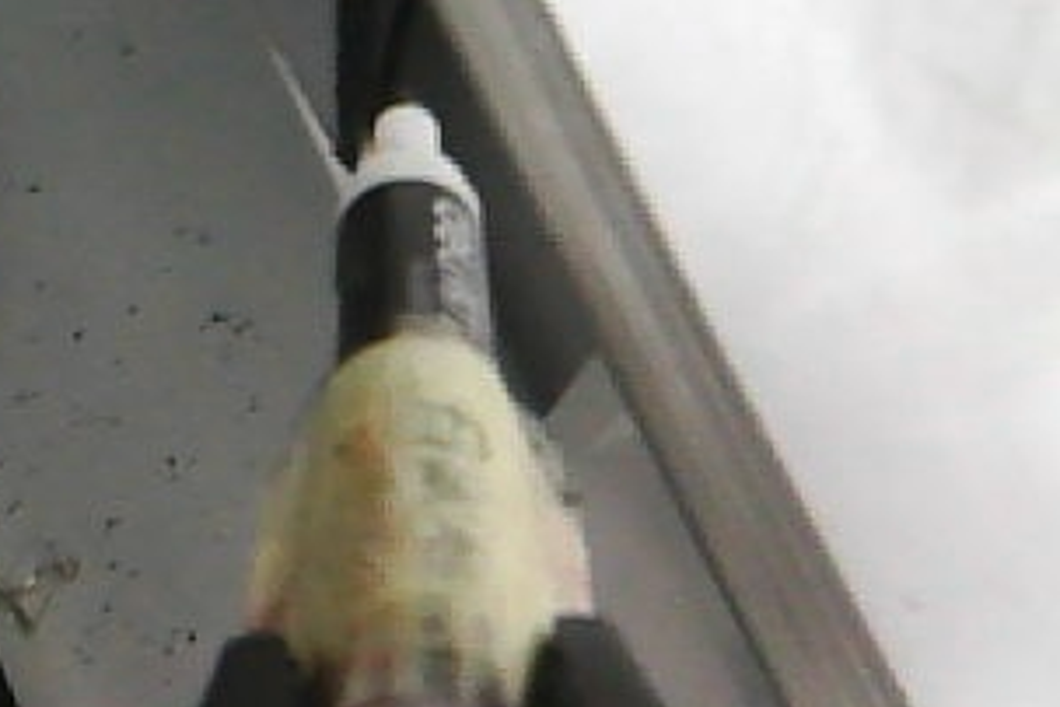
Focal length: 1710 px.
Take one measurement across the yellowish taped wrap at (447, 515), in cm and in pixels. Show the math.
Real size ≈ 2.4 cm
Edge pixels: (265, 520), (569, 513)
Size in the image = sqrt((569 - 265)^2 + (520 - 513)^2) = 304 px
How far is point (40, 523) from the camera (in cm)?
108.7
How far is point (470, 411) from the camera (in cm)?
13.2
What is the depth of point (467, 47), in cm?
29.9
